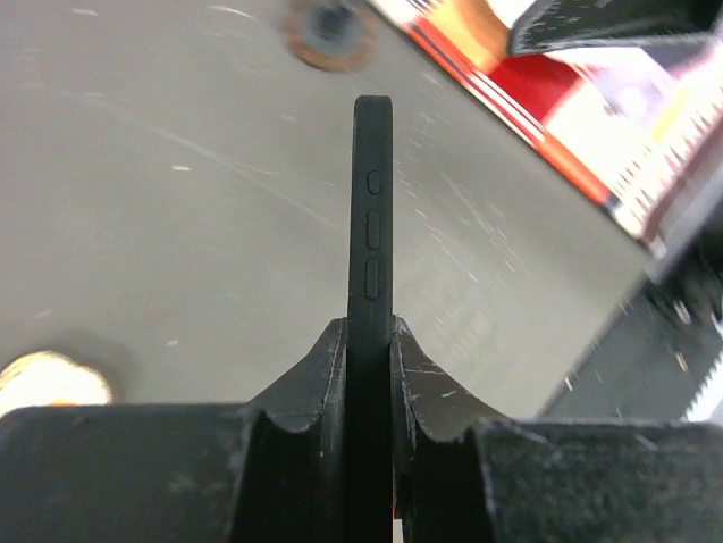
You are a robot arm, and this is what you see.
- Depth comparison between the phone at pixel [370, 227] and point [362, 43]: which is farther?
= point [362, 43]
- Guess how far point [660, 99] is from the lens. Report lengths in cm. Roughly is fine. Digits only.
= 51
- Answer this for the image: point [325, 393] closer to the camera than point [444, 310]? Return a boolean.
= True
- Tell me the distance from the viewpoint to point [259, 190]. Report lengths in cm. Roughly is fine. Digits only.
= 42
